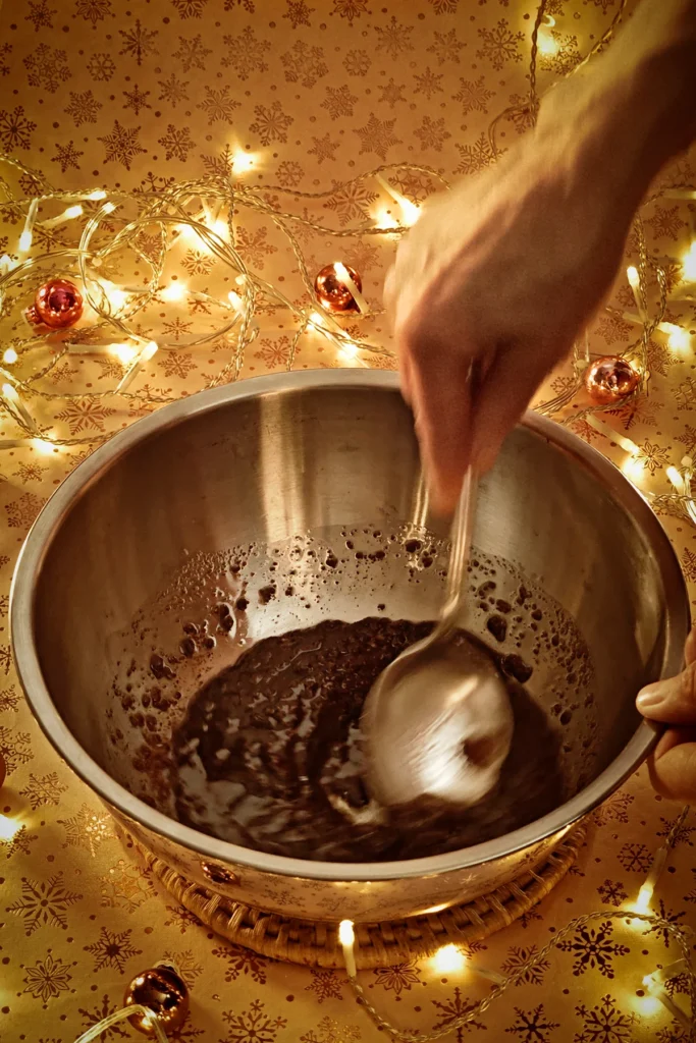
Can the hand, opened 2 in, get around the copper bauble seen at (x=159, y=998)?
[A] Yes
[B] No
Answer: [A] Yes
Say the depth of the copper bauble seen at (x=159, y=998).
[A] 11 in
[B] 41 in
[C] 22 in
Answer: [C] 22 in
